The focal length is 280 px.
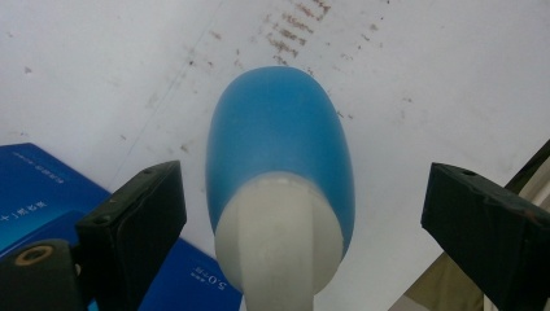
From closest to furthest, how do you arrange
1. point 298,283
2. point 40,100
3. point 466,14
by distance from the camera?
point 298,283 → point 466,14 → point 40,100

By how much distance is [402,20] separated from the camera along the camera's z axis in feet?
0.766

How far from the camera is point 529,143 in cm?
24.9

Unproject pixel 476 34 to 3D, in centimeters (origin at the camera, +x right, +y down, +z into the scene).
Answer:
(16.8, -10.2, 23.4)

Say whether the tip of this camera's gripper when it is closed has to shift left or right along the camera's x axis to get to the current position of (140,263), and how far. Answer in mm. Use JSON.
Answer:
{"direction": "left", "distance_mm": 44}

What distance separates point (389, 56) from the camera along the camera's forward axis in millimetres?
239

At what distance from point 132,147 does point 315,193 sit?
23.8 centimetres

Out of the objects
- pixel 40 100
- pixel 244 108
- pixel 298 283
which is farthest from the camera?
pixel 40 100

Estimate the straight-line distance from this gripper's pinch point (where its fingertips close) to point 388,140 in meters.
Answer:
0.168

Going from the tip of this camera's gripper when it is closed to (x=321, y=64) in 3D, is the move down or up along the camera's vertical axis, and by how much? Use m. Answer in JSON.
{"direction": "up", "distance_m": 0.087}

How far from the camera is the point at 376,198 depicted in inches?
10.36

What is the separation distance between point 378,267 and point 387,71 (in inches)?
7.32

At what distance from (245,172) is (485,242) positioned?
6.6 cm

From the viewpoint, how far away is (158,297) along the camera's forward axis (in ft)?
0.676

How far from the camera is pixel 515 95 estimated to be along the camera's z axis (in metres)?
0.241

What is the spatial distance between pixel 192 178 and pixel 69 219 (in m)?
0.098

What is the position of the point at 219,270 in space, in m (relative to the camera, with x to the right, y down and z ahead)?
(-0.053, 0.109, 0.267)

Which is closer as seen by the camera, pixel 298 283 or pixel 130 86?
pixel 298 283

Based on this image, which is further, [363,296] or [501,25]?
[363,296]

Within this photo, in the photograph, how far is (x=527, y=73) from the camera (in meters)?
0.238

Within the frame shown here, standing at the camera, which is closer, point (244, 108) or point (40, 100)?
point (244, 108)

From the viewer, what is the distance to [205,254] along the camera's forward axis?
27.5 cm

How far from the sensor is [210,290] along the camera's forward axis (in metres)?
0.239

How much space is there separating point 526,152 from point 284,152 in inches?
10.88

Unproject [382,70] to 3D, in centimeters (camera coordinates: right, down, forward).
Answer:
(9.2, -7.4, 24.2)

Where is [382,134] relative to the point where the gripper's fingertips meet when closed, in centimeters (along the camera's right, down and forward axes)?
(8.6, -2.7, 13.8)

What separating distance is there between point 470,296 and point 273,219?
41.2 cm
